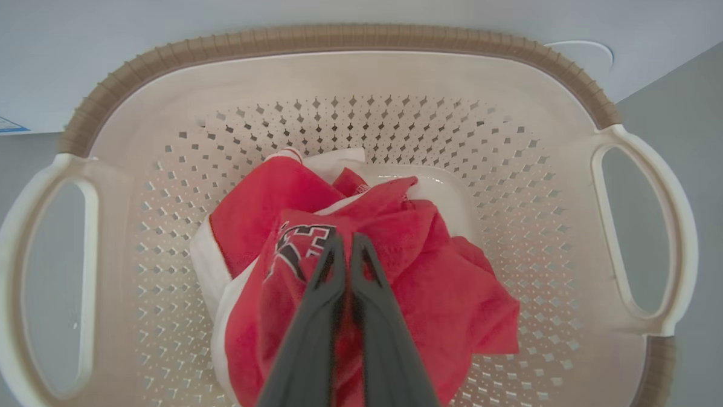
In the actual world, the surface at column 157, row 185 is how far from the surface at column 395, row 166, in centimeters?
18.7
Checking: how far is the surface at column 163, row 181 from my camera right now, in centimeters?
16.4
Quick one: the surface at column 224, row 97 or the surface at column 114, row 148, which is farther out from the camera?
surface at column 224, row 97
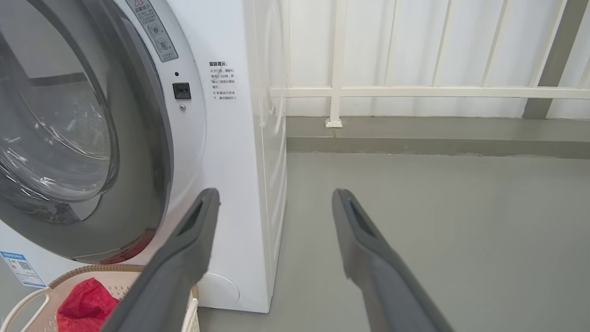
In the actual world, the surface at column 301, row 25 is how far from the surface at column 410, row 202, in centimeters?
77.3
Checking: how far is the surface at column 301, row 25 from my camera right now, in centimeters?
114.3
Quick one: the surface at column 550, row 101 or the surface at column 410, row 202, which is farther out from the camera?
surface at column 550, row 101
